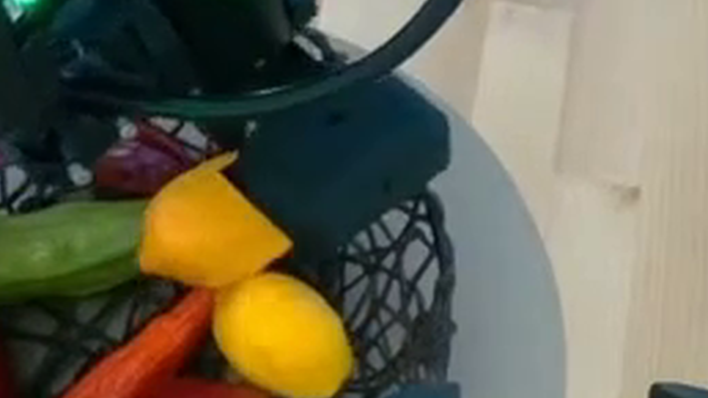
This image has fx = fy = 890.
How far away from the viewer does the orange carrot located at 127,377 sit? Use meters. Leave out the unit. 0.406
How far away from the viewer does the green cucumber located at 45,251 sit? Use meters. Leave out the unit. 0.422
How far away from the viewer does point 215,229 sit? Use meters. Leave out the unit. 0.385
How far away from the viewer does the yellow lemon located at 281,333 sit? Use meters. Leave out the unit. 0.391
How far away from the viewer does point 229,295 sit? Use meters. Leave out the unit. 0.401
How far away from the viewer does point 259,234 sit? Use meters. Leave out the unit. 0.388
